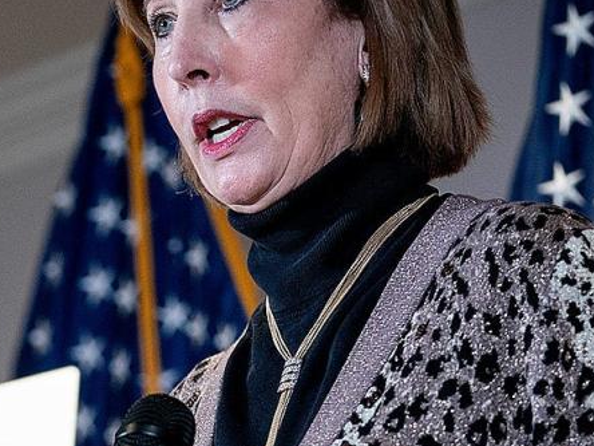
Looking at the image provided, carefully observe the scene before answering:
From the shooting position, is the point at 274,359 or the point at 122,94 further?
the point at 122,94

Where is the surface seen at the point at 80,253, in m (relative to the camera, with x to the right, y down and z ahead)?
(-0.47, 0.07, 4.17)

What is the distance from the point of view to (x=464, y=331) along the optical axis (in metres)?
1.33

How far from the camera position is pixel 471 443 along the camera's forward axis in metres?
1.30

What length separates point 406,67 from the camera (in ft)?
5.25

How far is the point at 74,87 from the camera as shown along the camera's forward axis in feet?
16.3

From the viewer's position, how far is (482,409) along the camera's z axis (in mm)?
1298

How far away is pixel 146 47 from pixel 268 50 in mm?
290

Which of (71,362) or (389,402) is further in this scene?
(71,362)

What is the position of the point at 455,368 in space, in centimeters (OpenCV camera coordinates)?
(11, 10, 132)

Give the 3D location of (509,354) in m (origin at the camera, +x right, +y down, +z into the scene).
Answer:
(0.14, 0.09, 1.31)

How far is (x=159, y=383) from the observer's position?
157 inches

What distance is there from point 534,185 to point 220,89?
6.79 feet

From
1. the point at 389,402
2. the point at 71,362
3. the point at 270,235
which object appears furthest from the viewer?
the point at 71,362

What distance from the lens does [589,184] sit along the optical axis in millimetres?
3522

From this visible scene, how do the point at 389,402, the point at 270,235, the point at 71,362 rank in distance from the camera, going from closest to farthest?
1. the point at 389,402
2. the point at 270,235
3. the point at 71,362

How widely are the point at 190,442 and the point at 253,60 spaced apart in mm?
495

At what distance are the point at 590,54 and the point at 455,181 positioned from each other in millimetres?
688

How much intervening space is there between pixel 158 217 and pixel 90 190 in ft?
0.64

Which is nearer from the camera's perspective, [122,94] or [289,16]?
[289,16]

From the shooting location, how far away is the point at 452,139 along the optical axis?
64.0 inches

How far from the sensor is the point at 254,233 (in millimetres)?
1585

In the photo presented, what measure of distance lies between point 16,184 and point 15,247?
0.57 feet
